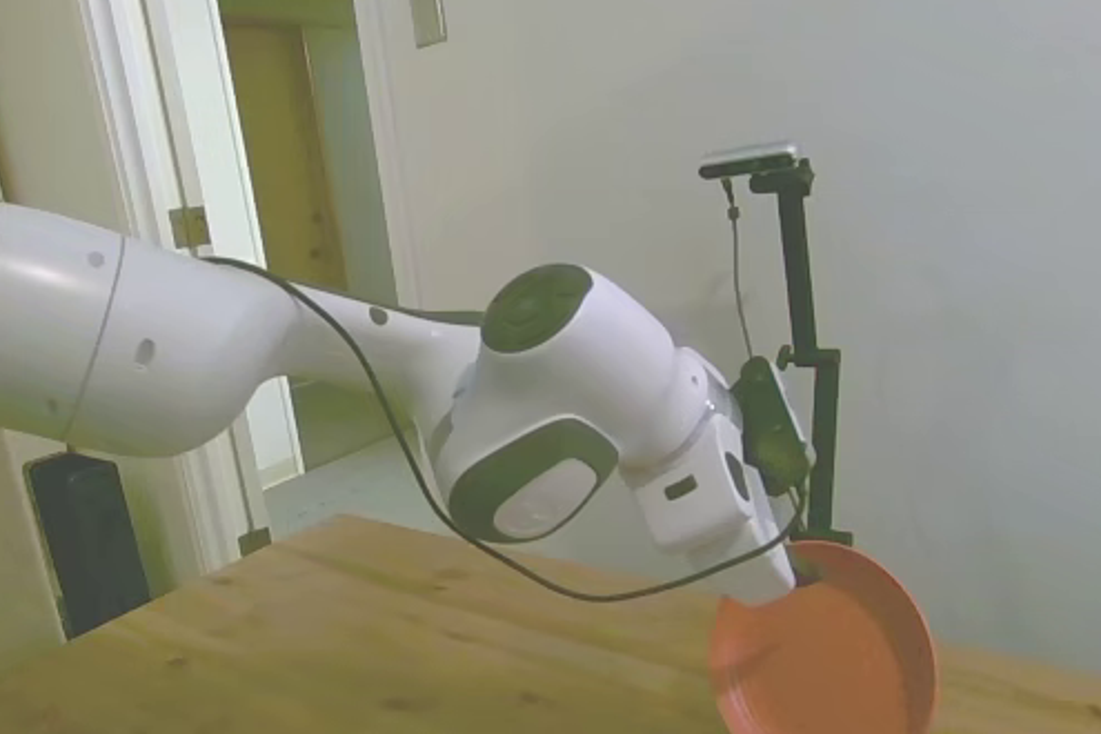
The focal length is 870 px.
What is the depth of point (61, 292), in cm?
38.5
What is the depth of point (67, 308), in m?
0.385
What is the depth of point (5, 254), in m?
0.378
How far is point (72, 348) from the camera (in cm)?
38.8
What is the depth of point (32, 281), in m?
0.380
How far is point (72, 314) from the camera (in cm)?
38.6
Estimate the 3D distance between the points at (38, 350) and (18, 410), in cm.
3.4
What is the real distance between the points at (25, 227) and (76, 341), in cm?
5.6
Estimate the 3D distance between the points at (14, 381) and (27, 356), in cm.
1.3
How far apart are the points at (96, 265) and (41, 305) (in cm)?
3.2
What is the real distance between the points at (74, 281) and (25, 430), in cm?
7.8
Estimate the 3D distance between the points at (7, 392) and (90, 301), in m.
0.054
